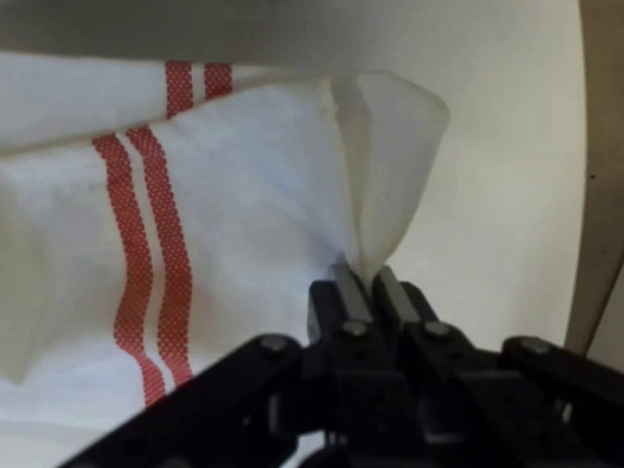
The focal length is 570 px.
**Guess how far point 329,35 is from the lens. In inches, please. Roughly is fine. Leave out the unit.**
11

**Guess how far point 596,110 is from the lens. In inches, please. Roughly is fine. Leave out the unit.**
56

**Guess how far point 549,210 is from the lens. In inches, please. Roughly is fine. Leave out the unit.**
14

